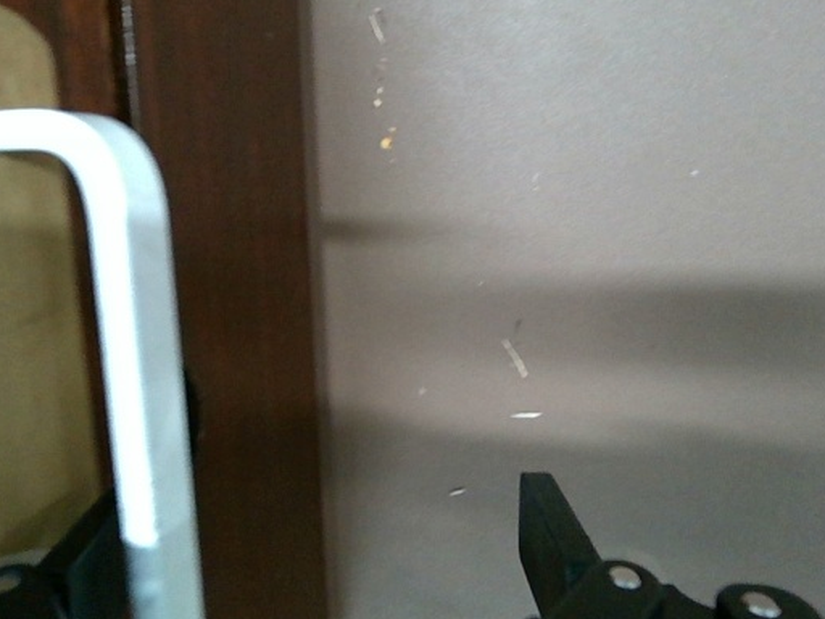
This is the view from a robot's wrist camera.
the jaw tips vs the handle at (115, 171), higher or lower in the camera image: lower
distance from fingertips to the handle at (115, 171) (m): 0.10
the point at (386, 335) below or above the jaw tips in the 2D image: above
